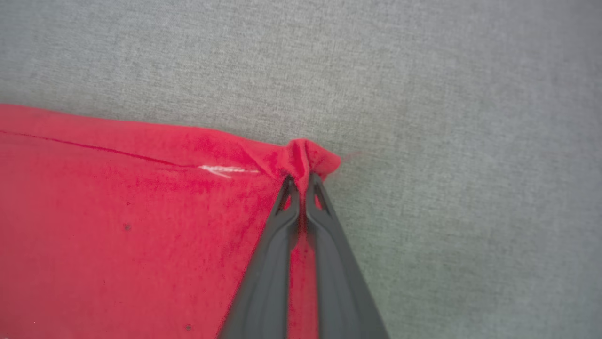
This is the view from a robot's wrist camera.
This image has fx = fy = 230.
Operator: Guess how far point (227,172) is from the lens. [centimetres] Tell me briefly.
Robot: The distance from the camera to point (227,172) is 12.0 centimetres.
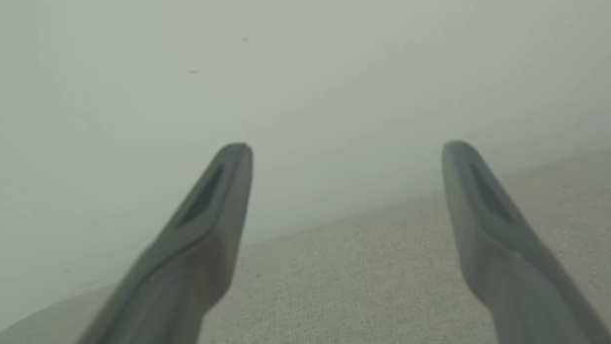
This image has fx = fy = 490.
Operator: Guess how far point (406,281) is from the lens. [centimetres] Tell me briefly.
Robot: The distance from the camera to point (406,281) is 37.5 centimetres.
